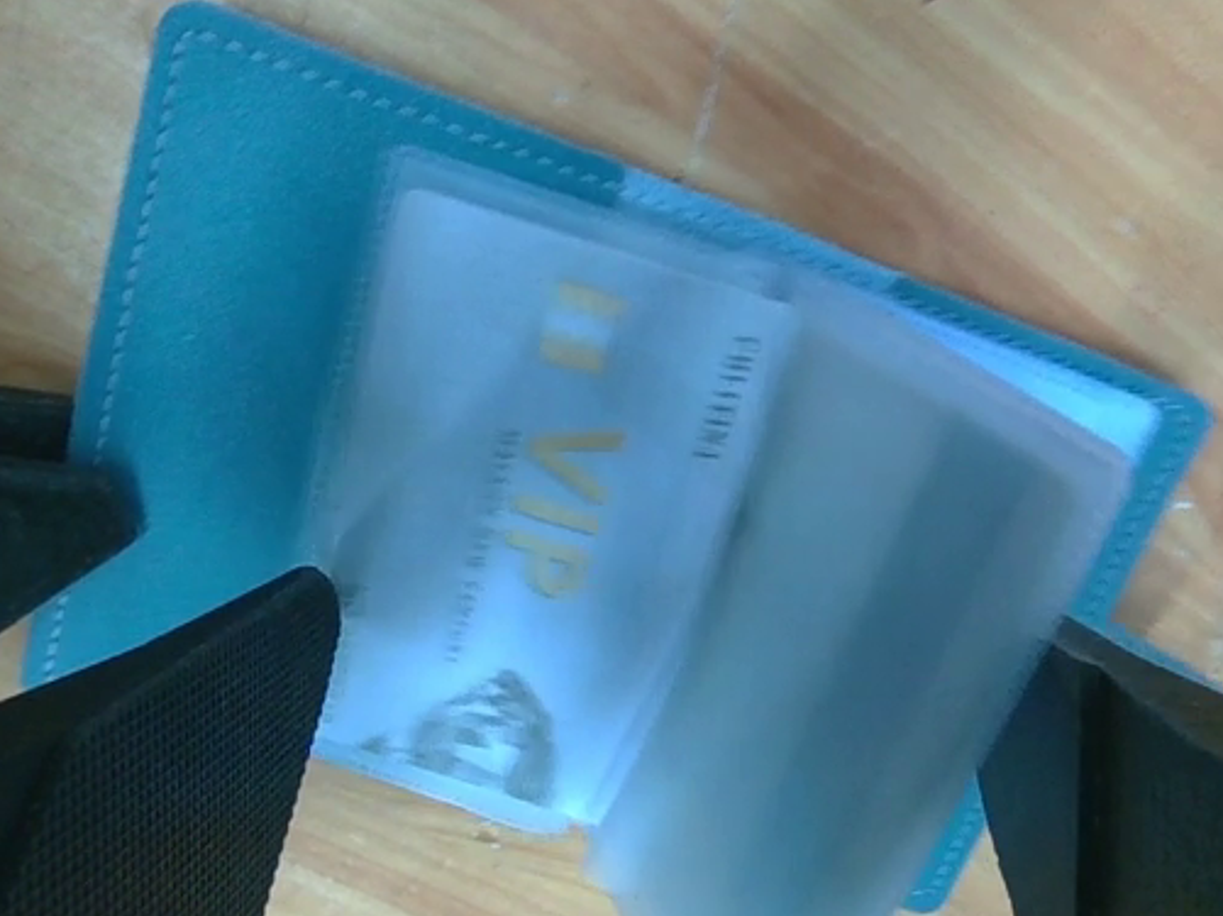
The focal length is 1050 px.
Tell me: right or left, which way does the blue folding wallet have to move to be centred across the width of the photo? right
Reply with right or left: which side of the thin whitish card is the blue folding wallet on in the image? left
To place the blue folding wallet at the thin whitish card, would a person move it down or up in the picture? down
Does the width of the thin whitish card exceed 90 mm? no
